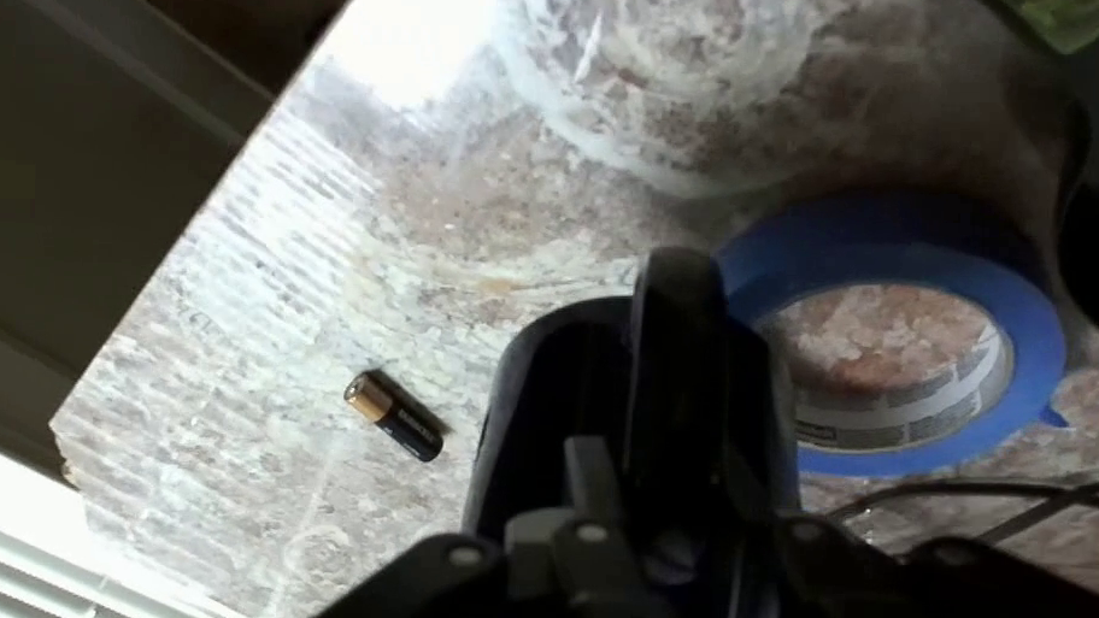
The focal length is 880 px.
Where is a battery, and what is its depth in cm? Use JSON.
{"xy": [395, 418], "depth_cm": 37.1}
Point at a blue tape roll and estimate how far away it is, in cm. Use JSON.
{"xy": [1034, 335], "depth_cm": 25.0}
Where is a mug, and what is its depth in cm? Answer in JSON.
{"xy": [515, 433], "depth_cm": 21.3}
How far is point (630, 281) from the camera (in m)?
0.30
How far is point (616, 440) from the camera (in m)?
0.20
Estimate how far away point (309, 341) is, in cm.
36.2
